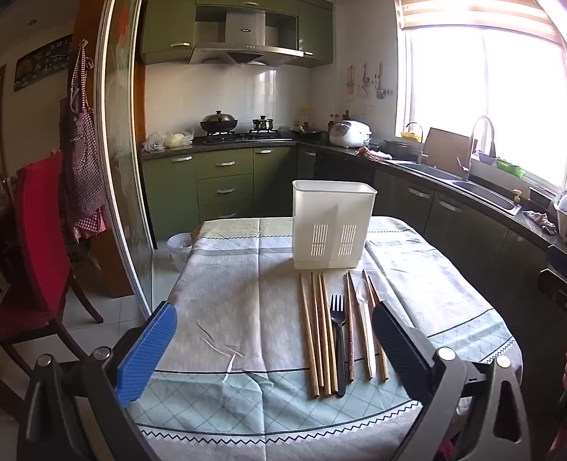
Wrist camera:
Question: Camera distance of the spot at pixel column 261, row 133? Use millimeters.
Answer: Looks like 1999 millimeters.

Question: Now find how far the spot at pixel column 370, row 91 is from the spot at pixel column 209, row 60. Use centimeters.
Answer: They're about 146.1 centimeters apart.

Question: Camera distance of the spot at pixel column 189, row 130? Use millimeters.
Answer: Looks like 1933 millimeters.

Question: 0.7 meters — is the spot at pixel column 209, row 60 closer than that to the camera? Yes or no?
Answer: no

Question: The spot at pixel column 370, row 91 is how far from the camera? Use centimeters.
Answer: The camera is 168.7 centimeters from the spot at pixel column 370, row 91.

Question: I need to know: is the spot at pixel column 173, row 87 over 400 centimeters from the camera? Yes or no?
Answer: no

